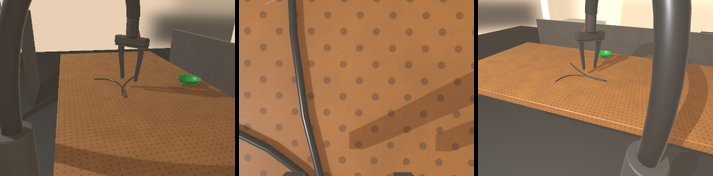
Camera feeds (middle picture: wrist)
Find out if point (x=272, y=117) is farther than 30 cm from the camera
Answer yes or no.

No

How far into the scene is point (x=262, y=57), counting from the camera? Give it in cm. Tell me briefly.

The estimated depth of point (x=262, y=57) from the camera is 15 cm.

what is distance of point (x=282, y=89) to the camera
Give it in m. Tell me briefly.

The range from the camera to point (x=282, y=89) is 0.15 m.

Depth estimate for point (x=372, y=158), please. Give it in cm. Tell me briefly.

From the viewpoint of this photo, point (x=372, y=158) is 15 cm away.

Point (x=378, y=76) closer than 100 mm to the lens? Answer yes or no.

No

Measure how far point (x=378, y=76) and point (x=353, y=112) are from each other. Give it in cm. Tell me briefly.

The estimated distance from point (x=353, y=112) to point (x=378, y=76) is 3 cm.

